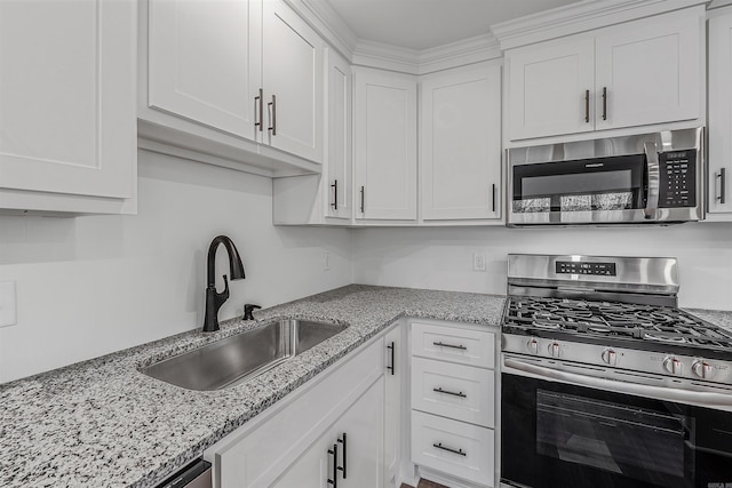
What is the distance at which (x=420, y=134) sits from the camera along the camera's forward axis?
2.18 m

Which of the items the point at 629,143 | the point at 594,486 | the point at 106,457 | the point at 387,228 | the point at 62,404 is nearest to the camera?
the point at 106,457

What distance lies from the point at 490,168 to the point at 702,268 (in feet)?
3.90

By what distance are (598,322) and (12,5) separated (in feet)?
6.79

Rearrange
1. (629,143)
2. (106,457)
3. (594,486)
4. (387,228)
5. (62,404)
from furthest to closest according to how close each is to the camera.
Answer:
(387,228)
(629,143)
(594,486)
(62,404)
(106,457)

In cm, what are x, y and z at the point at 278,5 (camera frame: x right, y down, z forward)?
(-36, -98, 143)

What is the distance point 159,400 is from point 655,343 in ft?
5.34

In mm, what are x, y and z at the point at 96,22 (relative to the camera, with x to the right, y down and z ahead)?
(-608, -501, 788)

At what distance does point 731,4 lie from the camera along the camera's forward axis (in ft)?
5.07

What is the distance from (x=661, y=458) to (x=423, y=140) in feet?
6.01

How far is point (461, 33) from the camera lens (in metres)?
1.96

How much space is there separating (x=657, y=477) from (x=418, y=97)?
2127mm

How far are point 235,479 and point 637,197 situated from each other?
6.36ft

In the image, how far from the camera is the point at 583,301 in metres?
1.96

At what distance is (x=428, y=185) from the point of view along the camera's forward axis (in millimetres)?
2150

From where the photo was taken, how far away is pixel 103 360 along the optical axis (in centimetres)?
108

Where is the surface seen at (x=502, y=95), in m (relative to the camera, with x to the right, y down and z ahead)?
(0.76, -0.83, 1.95)

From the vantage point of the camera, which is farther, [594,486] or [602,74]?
[602,74]

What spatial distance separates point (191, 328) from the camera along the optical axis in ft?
4.67

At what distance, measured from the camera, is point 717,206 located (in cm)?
155

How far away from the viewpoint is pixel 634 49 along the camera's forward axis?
5.40ft

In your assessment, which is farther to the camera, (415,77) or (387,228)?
(387,228)

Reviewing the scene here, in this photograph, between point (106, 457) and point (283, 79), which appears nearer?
point (106, 457)
